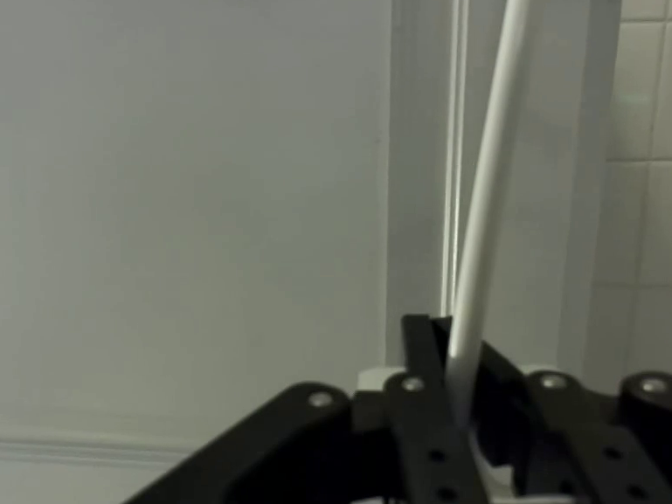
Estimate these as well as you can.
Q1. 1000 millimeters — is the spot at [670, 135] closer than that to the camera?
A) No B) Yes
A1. B) Yes

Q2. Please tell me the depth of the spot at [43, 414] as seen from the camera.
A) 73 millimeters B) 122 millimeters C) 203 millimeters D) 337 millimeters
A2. D) 337 millimeters

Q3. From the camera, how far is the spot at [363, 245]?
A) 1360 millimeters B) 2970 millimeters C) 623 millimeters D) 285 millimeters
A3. D) 285 millimeters

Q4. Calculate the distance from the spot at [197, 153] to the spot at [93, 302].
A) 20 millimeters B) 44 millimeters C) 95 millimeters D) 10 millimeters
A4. C) 95 millimeters

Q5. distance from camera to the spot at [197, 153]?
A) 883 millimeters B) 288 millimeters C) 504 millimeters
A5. B) 288 millimeters

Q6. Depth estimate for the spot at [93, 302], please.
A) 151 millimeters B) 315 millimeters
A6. B) 315 millimeters

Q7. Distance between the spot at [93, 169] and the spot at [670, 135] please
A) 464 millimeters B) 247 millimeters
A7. A) 464 millimeters

